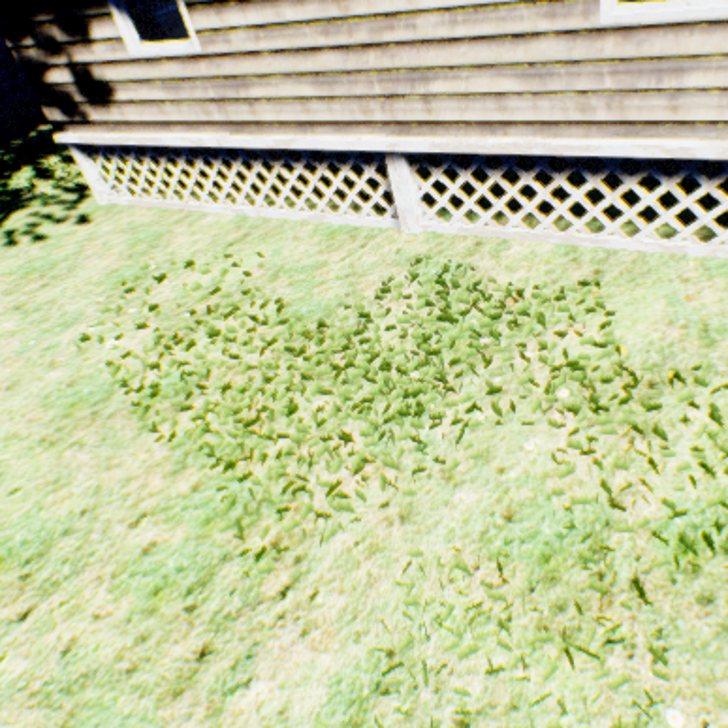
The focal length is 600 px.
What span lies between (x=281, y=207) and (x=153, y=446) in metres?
3.66

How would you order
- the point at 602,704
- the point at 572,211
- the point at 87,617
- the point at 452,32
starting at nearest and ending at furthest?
1. the point at 602,704
2. the point at 87,617
3. the point at 452,32
4. the point at 572,211

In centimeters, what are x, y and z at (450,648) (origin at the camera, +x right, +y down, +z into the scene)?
(44, 137, 315)

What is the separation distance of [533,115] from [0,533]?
4935 mm

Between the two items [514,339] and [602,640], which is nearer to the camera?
[602,640]

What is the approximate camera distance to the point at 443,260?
224 inches

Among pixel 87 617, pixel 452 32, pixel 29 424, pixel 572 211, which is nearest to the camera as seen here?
pixel 87 617

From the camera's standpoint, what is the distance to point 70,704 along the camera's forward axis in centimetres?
350

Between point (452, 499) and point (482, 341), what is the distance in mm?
1384

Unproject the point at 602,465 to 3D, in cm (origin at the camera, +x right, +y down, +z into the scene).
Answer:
(144, 59, 359)

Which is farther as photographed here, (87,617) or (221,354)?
(221,354)

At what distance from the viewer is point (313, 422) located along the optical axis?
4530 mm

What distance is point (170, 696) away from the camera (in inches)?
133

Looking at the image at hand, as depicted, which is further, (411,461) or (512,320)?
(512,320)

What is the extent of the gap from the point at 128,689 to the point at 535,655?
81.3 inches

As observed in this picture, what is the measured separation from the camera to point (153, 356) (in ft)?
18.5

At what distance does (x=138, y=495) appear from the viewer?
4.44 m

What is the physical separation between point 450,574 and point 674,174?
3.50m

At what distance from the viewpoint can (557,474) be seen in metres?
3.63

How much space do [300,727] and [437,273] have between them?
11.9 feet

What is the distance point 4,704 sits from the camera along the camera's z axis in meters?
3.61

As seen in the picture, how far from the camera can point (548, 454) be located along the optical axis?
381 centimetres

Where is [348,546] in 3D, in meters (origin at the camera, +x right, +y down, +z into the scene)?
(-0.07, 1.03, 3.72)
